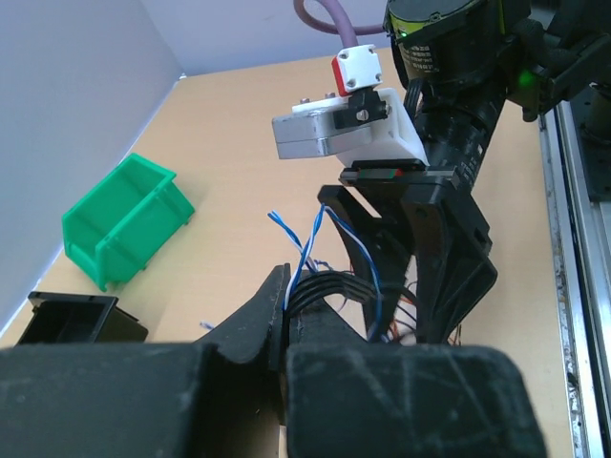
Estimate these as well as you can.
Input: Between the green plastic bin at (117, 226) and the image centre, which has the smaller pixel x-coordinate, the centre or the object?
A) the centre B) the object
Output: B
Input: If the green plastic bin at (117, 226) were pushed to the left in the image, would it end up nearer the photo's centre?
A) yes B) no
Output: B
